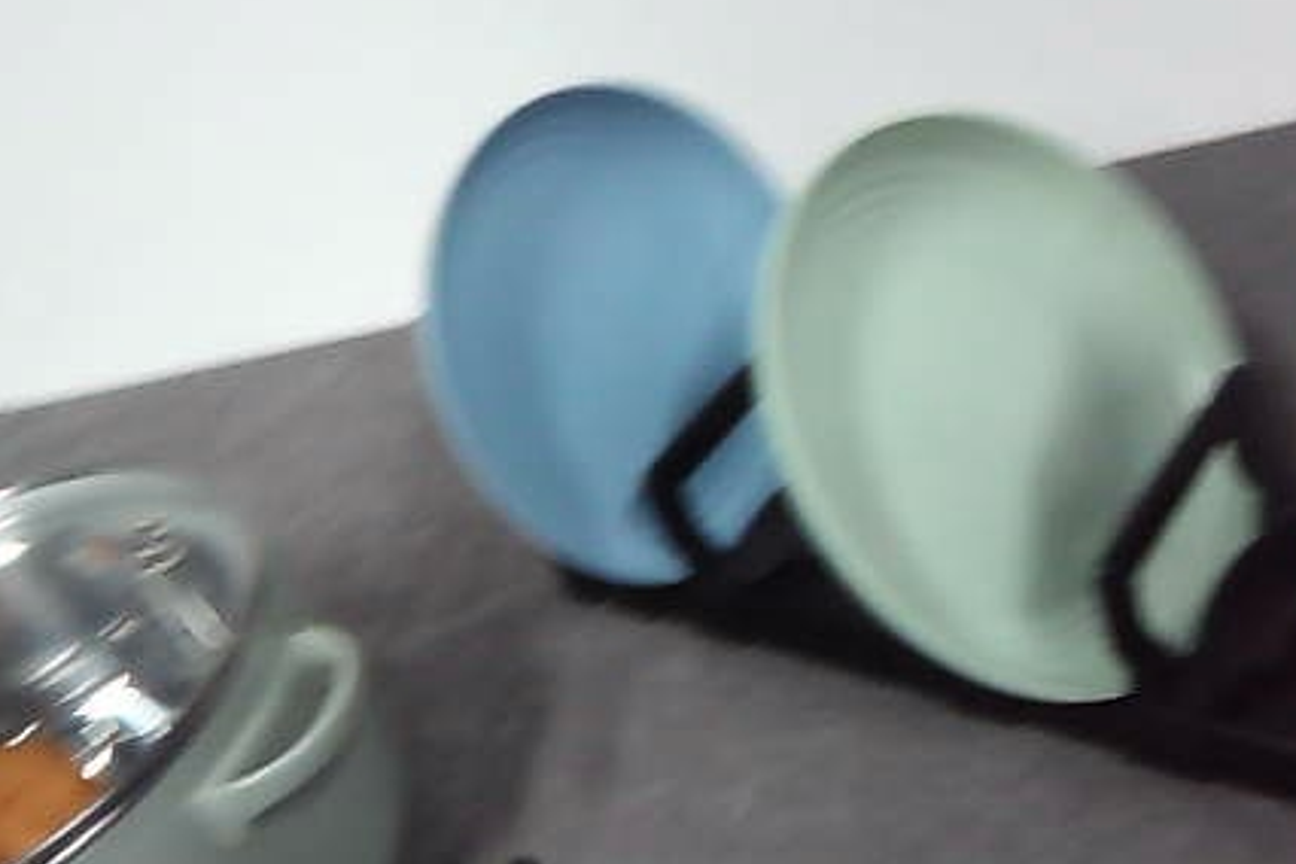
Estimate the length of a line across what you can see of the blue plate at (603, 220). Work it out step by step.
Physical size ≈ 18.6 cm
Opposite edges: (524, 532), (650, 94)
Size in pixels = sqrt((650 - 524)^2 + (532 - 94)^2) = 456 px
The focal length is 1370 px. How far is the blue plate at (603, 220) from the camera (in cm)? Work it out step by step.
Depth = focal length * physical size / size in pixels = 1370 * 18.6 / 456 = 55.9 cm
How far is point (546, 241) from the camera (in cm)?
54.8
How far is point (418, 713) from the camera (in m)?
0.587
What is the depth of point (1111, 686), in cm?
43.2
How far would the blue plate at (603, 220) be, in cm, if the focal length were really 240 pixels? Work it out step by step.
Depth = focal length * physical size / size in pixels = 240 * 18.6 / 456 = 9.8 cm
